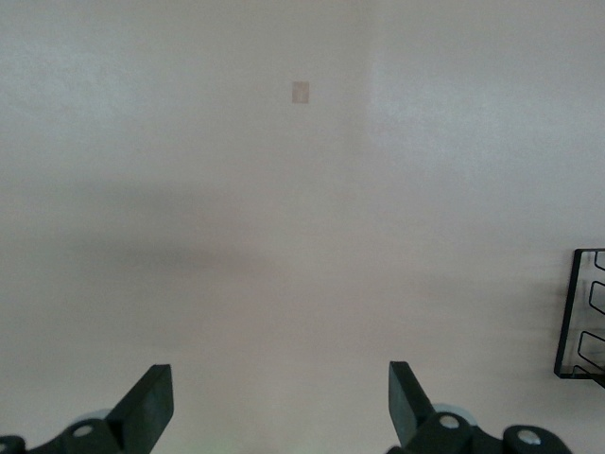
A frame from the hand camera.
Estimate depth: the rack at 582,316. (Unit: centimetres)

Around 60.4 cm.

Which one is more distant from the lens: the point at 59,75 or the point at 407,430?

Farther: the point at 59,75

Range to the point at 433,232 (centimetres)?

Estimated at 57.0 cm.

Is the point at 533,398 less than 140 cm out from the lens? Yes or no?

Yes.

